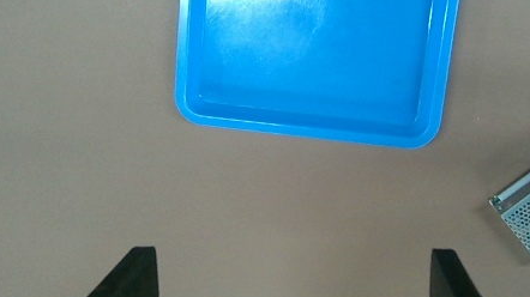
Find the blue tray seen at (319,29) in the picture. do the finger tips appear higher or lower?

lower

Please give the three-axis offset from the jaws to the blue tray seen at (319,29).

right by 0.5 centimetres / up by 11.3 centimetres / forward by 43.5 centimetres

